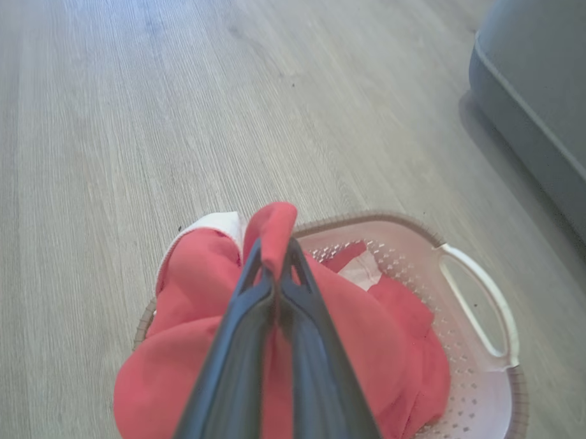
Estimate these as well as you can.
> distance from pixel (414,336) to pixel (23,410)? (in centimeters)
44.8 cm
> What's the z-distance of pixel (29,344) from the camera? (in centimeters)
37.1 cm
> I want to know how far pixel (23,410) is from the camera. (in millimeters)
343 mm
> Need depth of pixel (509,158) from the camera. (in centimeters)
56.1 cm
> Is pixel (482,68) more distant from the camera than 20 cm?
Yes
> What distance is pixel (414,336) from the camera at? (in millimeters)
330 mm
